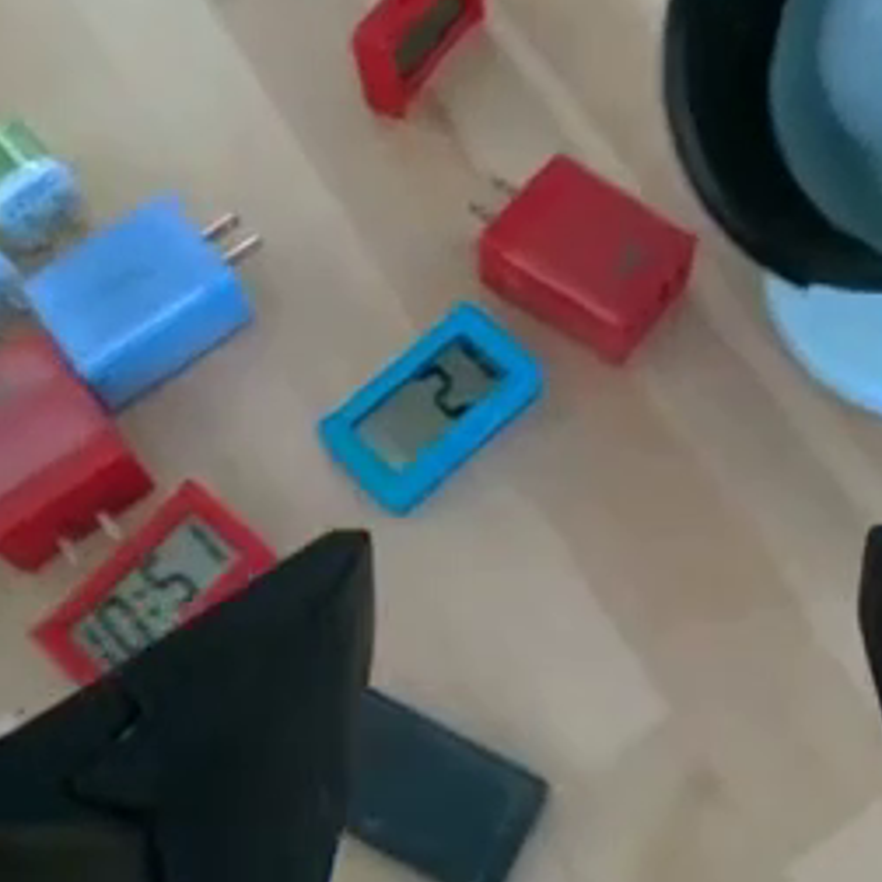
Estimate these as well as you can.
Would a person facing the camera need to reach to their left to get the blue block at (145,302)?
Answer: no
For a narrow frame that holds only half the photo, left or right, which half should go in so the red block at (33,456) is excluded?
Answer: right
